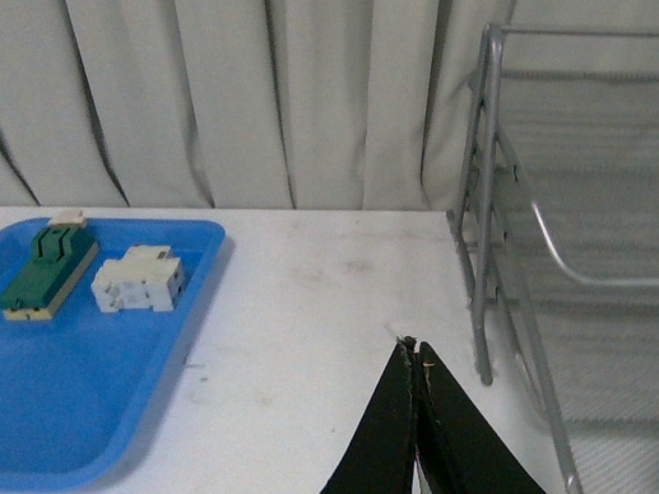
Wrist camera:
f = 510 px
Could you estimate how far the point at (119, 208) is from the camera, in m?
0.690
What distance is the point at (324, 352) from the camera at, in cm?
46.8
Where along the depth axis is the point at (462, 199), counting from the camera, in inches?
23.5
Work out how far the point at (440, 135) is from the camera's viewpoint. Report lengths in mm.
586
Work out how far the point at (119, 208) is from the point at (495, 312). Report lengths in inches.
19.6
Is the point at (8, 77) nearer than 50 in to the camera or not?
yes
